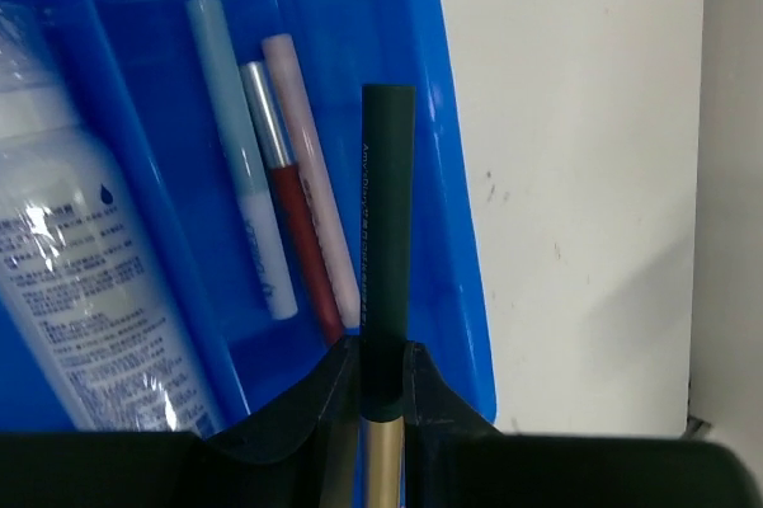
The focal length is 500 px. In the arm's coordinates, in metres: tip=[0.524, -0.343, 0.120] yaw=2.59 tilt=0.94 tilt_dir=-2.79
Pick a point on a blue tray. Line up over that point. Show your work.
Blue tray: pixel (122, 42)
Going straight down, the gripper lands at: (253, 299)
Error right in the image ≈ -0.043 m
Error up in the image ≈ 0.097 m
Image right, in the arm's axes = (cos(yaw), sin(yaw)) = (cos(2.59), sin(2.59)) = (-0.852, 0.524)
Image up, in the arm's axes = (-sin(yaw), cos(yaw)) = (-0.524, -0.852)
Move = error right × image right + error up × image up = -0.043 × (-0.852, 0.524) + 0.097 × (-0.524, -0.852) = (-0.014, -0.105) m
Goal = tip + move = (0.524, -0.343) + (-0.014, -0.105) = (0.510, -0.448) m
Length of the move = √((-0.014)² + (-0.105)²) = 0.106 m
Lined up before the move (within 0.02 m)? 0.106 ≥ 0.02, so no
